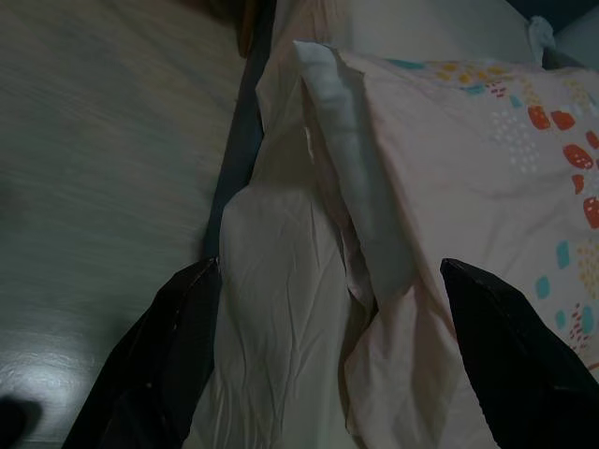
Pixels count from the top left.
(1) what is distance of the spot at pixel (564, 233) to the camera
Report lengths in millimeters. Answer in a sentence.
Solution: Along the camera's viewing axis, the spot at pixel (564, 233) is 351 millimeters out.
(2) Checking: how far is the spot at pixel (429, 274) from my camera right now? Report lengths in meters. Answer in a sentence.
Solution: Measured from the camera, the spot at pixel (429, 274) is 0.260 meters away.
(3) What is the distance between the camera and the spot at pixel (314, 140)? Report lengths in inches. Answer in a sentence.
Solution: The z-distance from the camera to the spot at pixel (314, 140) is 15.0 inches.
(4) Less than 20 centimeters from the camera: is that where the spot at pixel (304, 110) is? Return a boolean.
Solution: False
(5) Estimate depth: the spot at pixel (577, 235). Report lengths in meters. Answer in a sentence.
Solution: The distance from the camera to the spot at pixel (577, 235) is 0.361 meters.
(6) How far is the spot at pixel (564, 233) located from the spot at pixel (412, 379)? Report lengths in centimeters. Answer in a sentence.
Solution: The distance from the spot at pixel (564, 233) to the spot at pixel (412, 379) is 21.3 centimeters.
